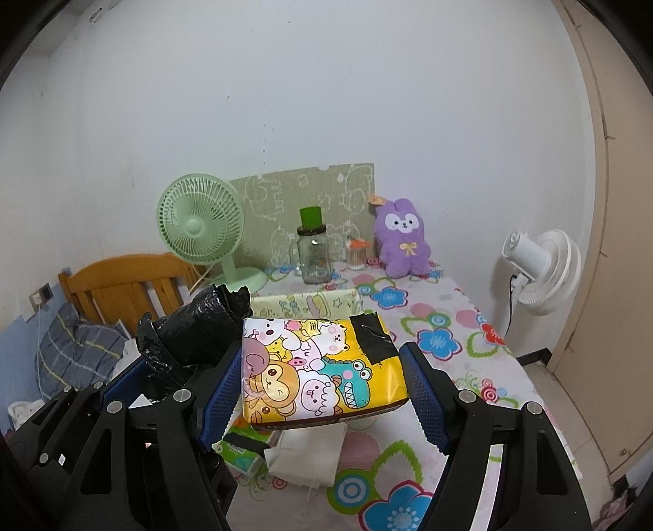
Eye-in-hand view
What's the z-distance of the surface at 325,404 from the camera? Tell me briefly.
About 9.2 cm from the camera.
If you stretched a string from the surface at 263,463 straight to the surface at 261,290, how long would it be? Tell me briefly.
Just about 44.9 cm.
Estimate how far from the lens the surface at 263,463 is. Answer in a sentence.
It's 23.0 cm away.
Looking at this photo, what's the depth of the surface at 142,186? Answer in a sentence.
It's 62.9 cm away.
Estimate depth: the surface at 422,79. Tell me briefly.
Looks like 50.5 cm.
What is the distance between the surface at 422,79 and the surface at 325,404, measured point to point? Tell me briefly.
Straight line: 79.6 cm.
